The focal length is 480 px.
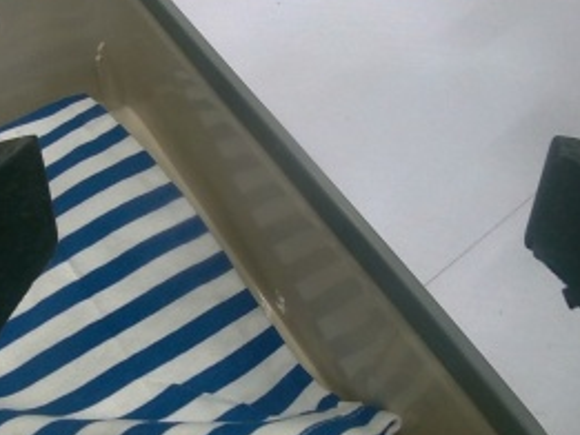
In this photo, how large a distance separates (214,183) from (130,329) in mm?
69

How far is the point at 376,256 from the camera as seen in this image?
13.6 centimetres

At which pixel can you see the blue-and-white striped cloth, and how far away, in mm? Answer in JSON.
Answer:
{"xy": [118, 320], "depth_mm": 180}

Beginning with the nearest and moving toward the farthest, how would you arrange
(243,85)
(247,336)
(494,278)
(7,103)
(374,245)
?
(374,245) < (243,85) < (247,336) < (7,103) < (494,278)

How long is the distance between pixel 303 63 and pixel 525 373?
0.665 ft

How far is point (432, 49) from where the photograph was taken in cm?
31.8

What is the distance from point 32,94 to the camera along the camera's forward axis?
22.0cm

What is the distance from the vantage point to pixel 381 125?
27.8cm

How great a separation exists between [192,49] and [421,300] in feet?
0.376

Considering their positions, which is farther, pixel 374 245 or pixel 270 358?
pixel 270 358

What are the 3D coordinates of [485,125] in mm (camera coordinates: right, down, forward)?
(115, -55, 292)

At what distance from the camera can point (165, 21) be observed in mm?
176

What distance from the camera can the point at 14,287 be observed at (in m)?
0.075

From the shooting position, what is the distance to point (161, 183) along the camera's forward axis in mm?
201

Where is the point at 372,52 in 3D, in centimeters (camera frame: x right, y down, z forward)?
(5.2, -10.6, 30.8)

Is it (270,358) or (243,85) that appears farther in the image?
(270,358)

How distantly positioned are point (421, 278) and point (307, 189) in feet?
0.357

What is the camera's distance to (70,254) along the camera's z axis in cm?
18.7
